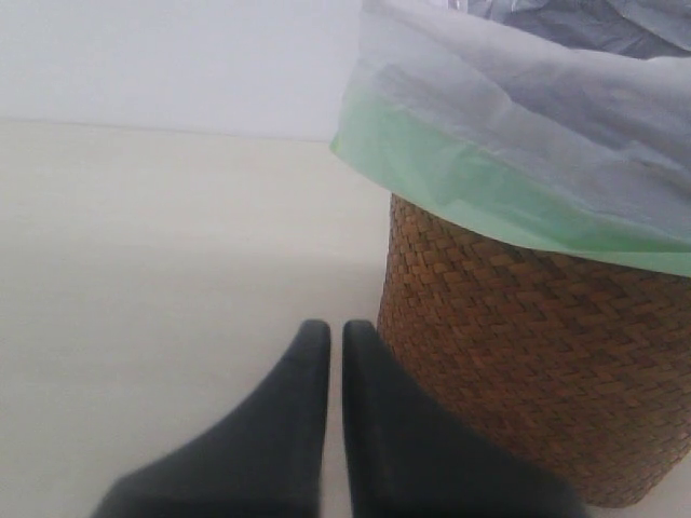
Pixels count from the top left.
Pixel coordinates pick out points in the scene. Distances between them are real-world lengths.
What's the spatial distance between the spot at column 448, row 325 and the spot at column 37, row 161?
Answer: ~49.9 cm
Need to know how much deeper the spot at column 542, row 440 is than the spot at column 665, row 188.
Answer: ~9.0 cm
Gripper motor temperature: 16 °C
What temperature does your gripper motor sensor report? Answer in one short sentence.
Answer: The gripper motor temperature is 16 °C.
Checking: how far is the spot at column 665, row 188 from the wastebasket seen at column 518, row 368?
Answer: ~10.8 cm
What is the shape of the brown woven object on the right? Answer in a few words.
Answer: Round, tapering towards the bottom
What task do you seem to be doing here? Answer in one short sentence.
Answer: I seem to be positioned near a lined basket, perhaps to drop something into it, though my gripper looks empty.
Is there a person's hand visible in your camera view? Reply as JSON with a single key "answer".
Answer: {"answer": "no"}
Find the depth of the wastebasket seen at column 518, row 368.
Answer: ~25.0 cm
